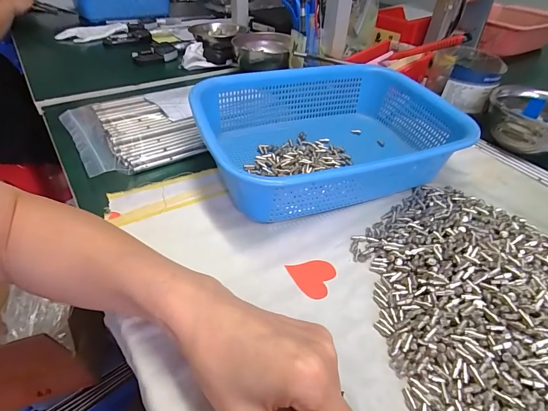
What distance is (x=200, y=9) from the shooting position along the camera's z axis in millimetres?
1166

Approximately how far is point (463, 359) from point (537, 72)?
81.0 cm

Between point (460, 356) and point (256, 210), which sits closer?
point (460, 356)

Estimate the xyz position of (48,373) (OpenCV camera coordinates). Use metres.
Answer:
(-0.430, 0.319, 0.621)

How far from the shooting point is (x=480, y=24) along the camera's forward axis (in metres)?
0.674

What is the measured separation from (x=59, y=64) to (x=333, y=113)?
87.6 centimetres

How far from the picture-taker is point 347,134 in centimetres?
48.8

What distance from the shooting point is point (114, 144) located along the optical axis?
0.394m

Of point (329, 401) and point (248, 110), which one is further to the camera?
point (248, 110)

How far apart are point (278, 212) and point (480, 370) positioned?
19.5cm

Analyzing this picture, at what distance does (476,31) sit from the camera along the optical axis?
2.220 ft

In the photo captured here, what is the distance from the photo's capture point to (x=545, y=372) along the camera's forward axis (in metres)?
0.210

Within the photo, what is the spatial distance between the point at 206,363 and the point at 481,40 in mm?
866

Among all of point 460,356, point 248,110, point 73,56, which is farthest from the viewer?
point 73,56

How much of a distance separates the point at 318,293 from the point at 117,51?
768 mm

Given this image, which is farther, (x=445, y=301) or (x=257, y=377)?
(x=445, y=301)

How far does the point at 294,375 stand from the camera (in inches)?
6.00

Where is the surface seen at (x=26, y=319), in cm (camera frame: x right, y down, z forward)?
(-46.9, 21.5, 61.7)

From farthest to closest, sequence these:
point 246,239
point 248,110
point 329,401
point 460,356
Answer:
1. point 248,110
2. point 246,239
3. point 460,356
4. point 329,401

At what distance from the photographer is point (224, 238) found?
30.8 centimetres

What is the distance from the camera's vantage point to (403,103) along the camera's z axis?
0.440 metres

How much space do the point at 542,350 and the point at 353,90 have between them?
1.185ft

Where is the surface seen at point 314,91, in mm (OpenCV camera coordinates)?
(54, -155, 442)
